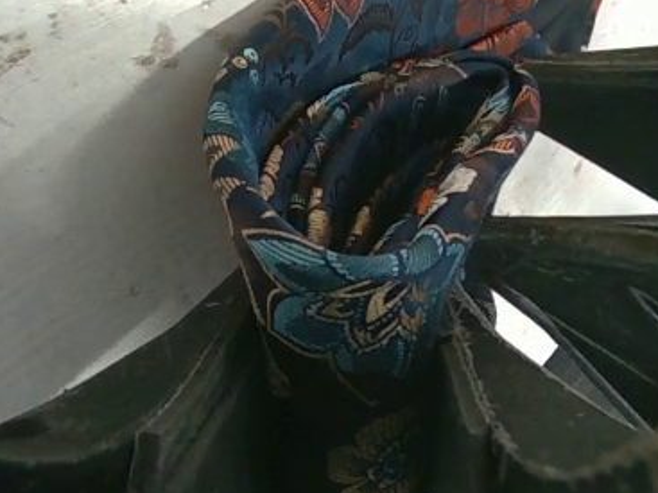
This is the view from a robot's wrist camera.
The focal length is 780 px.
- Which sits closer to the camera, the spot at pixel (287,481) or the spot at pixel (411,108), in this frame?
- In the comparison between the spot at pixel (287,481) and the spot at pixel (411,108), the closer to the camera is the spot at pixel (287,481).
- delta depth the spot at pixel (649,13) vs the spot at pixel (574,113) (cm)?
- The depth of the spot at pixel (649,13) exceeds that of the spot at pixel (574,113) by 10.5 cm.
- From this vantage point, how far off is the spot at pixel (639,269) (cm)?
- The spot at pixel (639,269) sits 15.1 cm from the camera.
